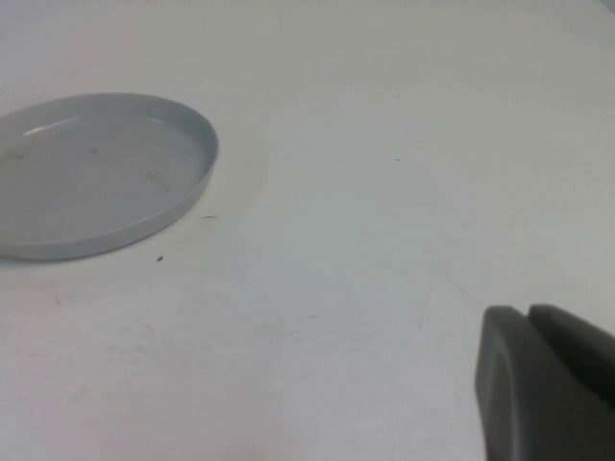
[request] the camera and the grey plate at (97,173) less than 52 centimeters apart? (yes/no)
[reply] yes
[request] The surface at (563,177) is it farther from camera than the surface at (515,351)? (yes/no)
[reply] yes
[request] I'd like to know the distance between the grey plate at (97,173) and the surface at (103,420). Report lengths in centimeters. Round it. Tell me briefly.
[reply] Around 20 centimeters, point to point.
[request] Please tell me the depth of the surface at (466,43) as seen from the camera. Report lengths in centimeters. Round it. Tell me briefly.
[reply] 61 centimeters, roughly.
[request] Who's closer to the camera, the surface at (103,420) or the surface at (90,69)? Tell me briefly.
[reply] I'd say the surface at (103,420).
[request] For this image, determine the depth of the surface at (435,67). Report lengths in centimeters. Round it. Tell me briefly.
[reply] The camera is 56 centimeters from the surface at (435,67).
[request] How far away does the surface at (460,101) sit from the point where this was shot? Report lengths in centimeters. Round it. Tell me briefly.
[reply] 51 centimeters.
